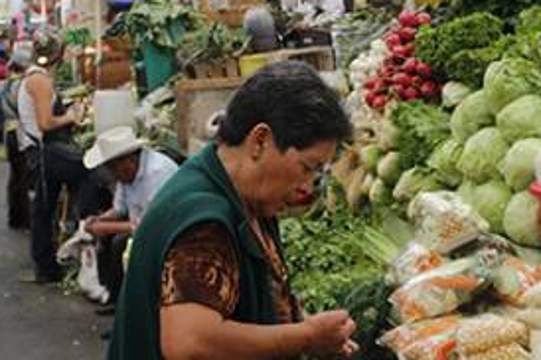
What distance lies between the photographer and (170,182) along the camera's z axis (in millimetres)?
2071

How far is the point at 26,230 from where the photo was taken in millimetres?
9657

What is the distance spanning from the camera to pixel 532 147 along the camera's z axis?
3274 mm

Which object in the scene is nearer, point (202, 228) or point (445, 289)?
point (202, 228)

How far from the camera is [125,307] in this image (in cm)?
207

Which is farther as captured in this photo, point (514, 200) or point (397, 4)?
point (397, 4)

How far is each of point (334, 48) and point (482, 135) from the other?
2438 mm

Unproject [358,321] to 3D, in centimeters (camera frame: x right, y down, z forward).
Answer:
(31, 49, 340)

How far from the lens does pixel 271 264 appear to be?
7.12 ft

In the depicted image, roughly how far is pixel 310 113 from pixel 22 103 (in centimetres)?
614

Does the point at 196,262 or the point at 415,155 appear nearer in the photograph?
the point at 196,262

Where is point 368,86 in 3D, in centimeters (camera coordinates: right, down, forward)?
(49, -47, 479)

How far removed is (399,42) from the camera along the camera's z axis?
4625mm

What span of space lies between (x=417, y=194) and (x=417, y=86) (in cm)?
72

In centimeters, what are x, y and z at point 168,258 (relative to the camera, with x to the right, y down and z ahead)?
(-20, 15, 192)

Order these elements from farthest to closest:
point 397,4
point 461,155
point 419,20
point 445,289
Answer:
point 397,4 > point 419,20 > point 461,155 > point 445,289

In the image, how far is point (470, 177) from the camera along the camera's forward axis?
3.63 m

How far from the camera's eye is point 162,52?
7.02m

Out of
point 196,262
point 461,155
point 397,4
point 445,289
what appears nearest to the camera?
point 196,262

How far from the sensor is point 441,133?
4.08m

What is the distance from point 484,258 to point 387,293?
16.7 inches

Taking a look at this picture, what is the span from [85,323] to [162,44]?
2015 mm

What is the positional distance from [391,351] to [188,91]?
125 inches
